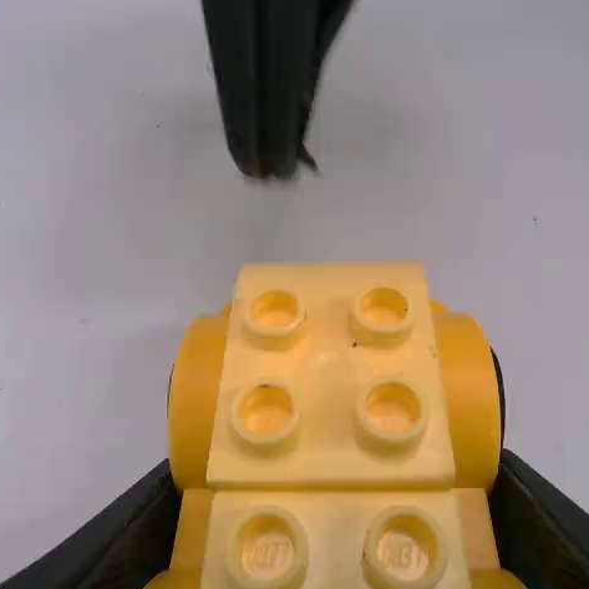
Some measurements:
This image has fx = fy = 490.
### Measure how far the pale yellow block seen at x=314, y=348 sits above or below the gripper's centerline in the wrist view.
up by 3.2 cm

### Measure the sideways offset of the pale yellow block seen at x=314, y=348 from the jaws.
left by 0.4 cm

